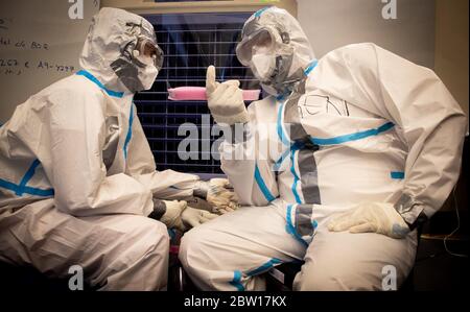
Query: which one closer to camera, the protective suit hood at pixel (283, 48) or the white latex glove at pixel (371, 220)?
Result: Looks like the white latex glove.
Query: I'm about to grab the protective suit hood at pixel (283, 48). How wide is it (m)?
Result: Probably around 0.239 metres.
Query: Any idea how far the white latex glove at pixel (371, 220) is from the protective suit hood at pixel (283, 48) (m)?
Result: Close to 0.659 metres.
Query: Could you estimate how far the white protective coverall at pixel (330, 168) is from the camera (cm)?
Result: About 143.8 centimetres from the camera.
